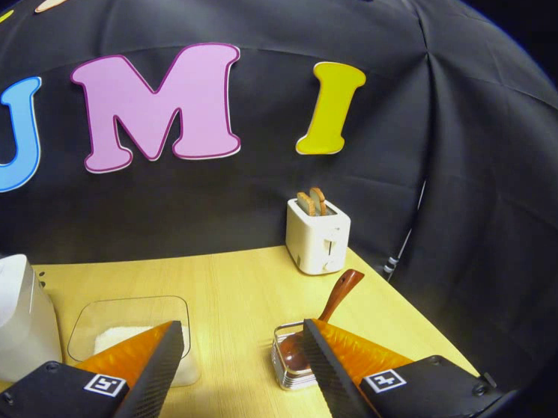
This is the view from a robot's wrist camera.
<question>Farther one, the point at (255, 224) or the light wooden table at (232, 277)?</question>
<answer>The point at (255, 224).</answer>
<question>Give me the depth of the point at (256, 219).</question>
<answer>67.0 cm.</answer>
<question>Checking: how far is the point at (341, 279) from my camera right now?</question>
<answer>30.3 cm.</answer>
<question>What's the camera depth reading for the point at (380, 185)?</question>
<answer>70.9 cm.</answer>
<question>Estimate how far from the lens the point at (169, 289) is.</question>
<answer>51.4 cm.</answer>
